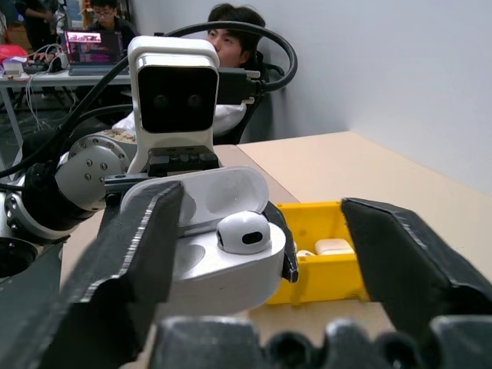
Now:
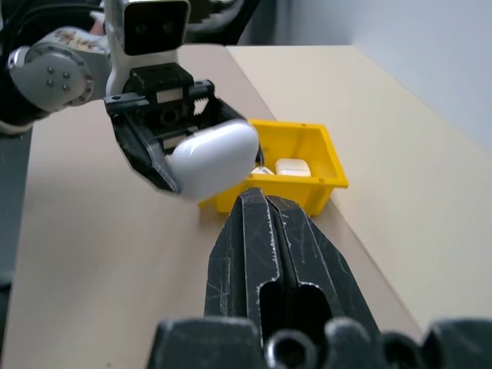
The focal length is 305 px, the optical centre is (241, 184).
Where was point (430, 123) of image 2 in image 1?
[450, 187]
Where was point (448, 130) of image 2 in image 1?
[470, 191]
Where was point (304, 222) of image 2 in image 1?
on the gripper
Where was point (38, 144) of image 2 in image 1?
[68, 252]
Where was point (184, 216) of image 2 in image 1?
hidden
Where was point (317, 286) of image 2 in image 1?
on the gripper
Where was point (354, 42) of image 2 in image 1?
[351, 128]
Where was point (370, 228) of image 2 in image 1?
hidden
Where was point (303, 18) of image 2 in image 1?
[300, 115]
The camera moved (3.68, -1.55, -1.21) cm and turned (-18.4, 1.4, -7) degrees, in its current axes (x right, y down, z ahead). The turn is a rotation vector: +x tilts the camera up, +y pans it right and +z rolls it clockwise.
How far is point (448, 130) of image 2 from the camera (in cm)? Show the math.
Match in image 1: (470, 191)
Lens distortion: small
With the camera's turn undone = (470, 191) rotated by (18.4, -1.4, 7) degrees = (469, 120)
Disparity in x = 469 − 448 = 21 px
Pixels from centre = 469 − 241 = 228 px
Depth = (focal length × move right − pixels from centre × move ahead) ÷ disparity = (305 × 3.68 − 228 × (-1.21)) ÷ 21 = (1122.4 − (-275.88)) ÷ 21 = 1398.28 ÷ 21 = 66.6 cm
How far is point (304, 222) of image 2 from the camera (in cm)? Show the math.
Match in image 1: it moves with the camera, so can't triangulate
Depth ≈ 7.3 cm
